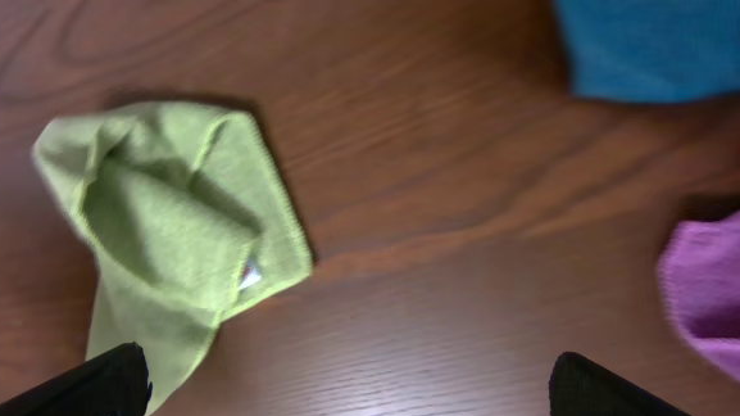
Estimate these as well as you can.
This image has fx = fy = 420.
gripper approach offset of the purple cloth @ 711,261	9.7 cm
side shift to align with the purple cloth @ 711,261	right: 16.9 cm
